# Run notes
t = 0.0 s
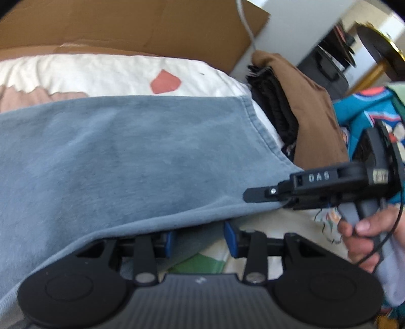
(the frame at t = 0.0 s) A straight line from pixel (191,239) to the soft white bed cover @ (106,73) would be 27.5 cm long.
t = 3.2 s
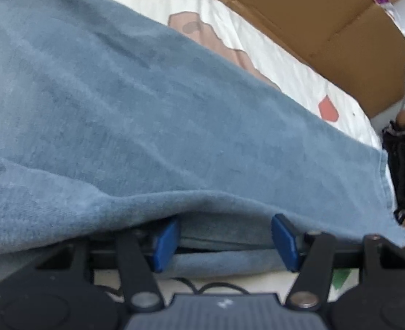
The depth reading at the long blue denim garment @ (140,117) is 21.2 cm.
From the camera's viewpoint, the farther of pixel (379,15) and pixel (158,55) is pixel (379,15).
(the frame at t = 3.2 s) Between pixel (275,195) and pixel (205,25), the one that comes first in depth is pixel (275,195).
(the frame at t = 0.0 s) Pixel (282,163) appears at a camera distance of 29.2 cm.
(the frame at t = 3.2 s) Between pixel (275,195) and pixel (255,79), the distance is 14.3 cm.
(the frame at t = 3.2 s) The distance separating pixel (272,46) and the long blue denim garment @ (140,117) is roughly 32.5 cm.
